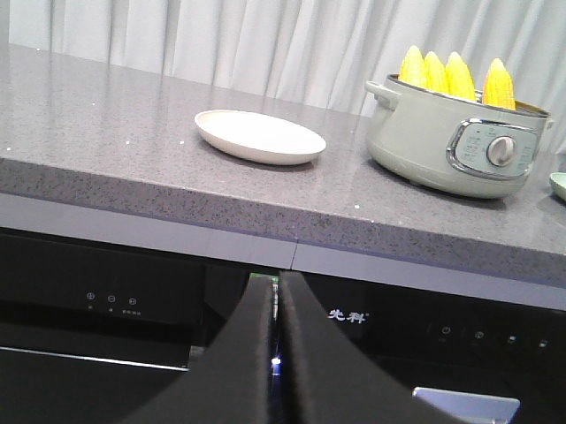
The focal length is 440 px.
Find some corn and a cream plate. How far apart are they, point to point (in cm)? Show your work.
Corn: at (455, 76), depth ≈ 73.2 cm
Cream plate: at (260, 136), depth ≈ 69.5 cm
Difference across the image ≈ 34.1 cm
Depth difference = 73.2 − 69.5 = 3.7 cm
Straight-line distance = √(difference across the image² + depth difference²) = √(34.1² + 3.7²) = 34.3 cm
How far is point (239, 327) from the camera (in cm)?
8.8
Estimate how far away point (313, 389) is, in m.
0.067
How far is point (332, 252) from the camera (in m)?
0.521
